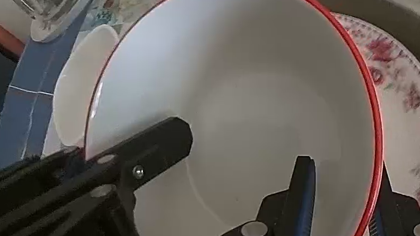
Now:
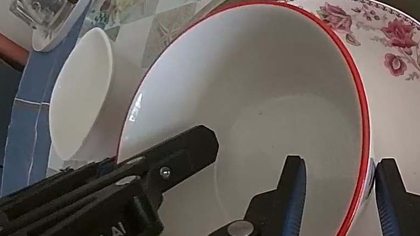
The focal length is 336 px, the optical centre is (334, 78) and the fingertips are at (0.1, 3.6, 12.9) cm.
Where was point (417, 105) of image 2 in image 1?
[391, 110]
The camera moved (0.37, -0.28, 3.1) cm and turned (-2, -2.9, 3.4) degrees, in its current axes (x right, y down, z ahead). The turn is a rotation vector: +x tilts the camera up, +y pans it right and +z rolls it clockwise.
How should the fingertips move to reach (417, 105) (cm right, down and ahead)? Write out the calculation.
Same point in image 1: (391, 110)
Lens distortion: small
Corrected for the turn = (391, 110) rotated by (2, 2.9, -3.4) degrees = (410, 95)
Shift in y = 95 - 105 = -10 px
Pixels from centre = 95 - 78 = 17 px
Depth = (focal length × move down - pixels from centre × move ahead) / shift = (336 × (-0.28) - 17 × 3.1) / (-10) = (-94.08 - 52.7) / (-10) = -146.78 / (-10) = 14.7 cm
Right of the camera = (x - centre x) × depth / focal length = (417 - 334) × 14.7 / 336 = 3.6 cm
Down from the camera = (y - centre y) × depth / focal length = (105 - 78) × 14.7 / 336 = 1.2 cm
Offset = (right, down, depth) - fingertips = (3.6, 1.2, 14.7) - (0.1, 3.6, 12.9) = (3.5, -2.4, 1.8) cm
If I closed now, would that point be between the fingertips? no
